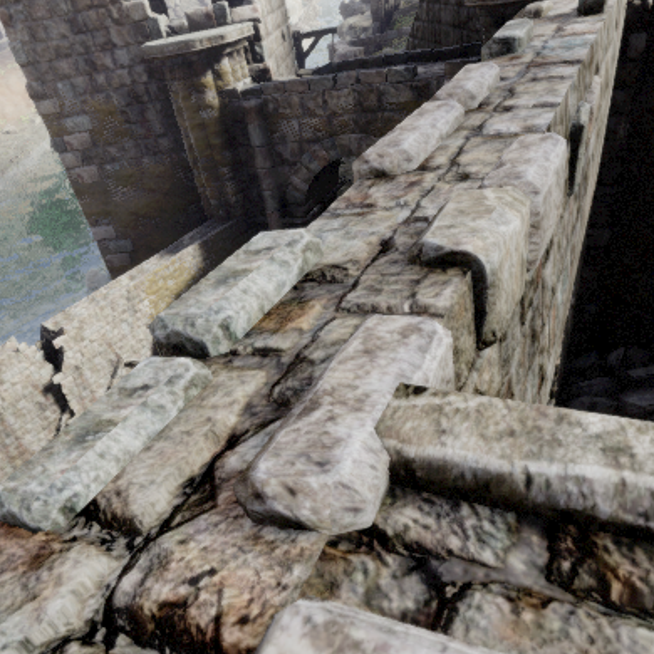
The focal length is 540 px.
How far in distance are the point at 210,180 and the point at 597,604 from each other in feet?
44.2

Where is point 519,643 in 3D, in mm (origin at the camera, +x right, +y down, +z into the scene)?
(259, 429, 709)

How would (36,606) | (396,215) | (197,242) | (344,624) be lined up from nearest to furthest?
(344,624) < (36,606) < (396,215) < (197,242)

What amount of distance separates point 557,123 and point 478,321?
170cm

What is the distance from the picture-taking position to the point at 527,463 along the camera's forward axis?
0.88 metres

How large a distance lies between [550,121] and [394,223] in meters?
1.23

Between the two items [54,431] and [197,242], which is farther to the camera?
[197,242]

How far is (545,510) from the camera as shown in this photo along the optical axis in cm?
86

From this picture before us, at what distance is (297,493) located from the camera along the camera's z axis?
0.90 m

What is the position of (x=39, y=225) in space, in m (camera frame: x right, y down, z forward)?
(-16.56, -5.75, 30.74)

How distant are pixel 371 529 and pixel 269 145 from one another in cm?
1261

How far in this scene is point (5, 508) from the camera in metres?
1.06

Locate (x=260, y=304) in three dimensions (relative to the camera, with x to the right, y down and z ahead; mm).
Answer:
(-201, -63, 1615)

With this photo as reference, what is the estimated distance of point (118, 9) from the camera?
1253 centimetres

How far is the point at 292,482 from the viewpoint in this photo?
35.8 inches

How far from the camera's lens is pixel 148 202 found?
1493 cm

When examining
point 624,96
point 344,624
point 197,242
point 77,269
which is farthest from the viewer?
point 77,269

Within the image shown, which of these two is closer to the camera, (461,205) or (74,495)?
(74,495)

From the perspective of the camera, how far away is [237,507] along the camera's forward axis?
997 millimetres

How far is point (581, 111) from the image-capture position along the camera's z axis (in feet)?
11.6

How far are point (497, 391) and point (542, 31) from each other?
3.98 metres

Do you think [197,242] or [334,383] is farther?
[197,242]

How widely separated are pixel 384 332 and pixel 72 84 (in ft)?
49.1
